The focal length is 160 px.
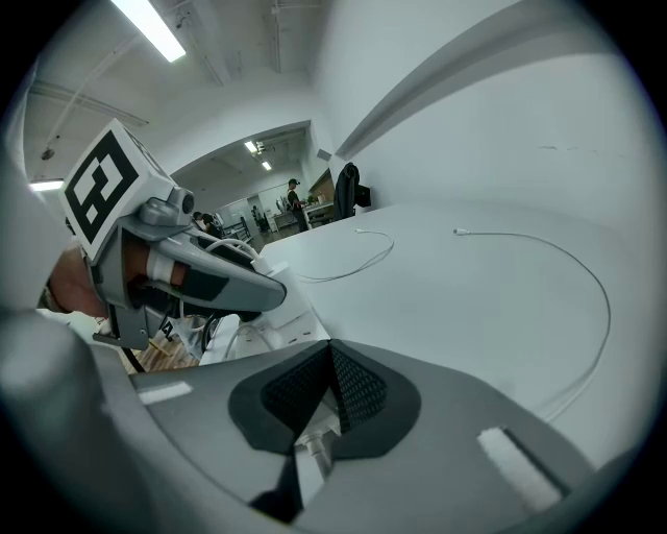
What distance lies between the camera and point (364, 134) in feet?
4.764

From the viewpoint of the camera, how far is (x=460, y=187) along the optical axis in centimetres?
73.0

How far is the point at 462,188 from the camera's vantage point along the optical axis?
2.361 feet

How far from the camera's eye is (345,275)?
27.4 centimetres

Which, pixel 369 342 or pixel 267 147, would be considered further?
pixel 267 147

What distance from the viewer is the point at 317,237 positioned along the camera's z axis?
2.012 feet

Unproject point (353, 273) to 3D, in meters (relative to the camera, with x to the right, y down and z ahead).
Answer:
(0.033, 0.019, 0.275)

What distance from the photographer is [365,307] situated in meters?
0.189

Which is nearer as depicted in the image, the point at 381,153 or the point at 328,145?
the point at 381,153

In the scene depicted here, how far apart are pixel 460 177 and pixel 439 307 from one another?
39.18 inches

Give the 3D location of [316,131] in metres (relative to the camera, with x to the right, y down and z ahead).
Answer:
(-0.296, -2.059, 2.013)

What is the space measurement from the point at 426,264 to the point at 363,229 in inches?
12.87

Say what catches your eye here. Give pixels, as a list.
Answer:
- cord stub (312,445)
- strip (294,331)

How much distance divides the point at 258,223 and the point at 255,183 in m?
1.328

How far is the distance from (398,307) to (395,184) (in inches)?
59.88

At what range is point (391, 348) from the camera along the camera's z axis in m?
0.128

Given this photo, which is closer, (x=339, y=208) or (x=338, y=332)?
(x=338, y=332)

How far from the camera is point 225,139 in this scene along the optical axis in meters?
1.742
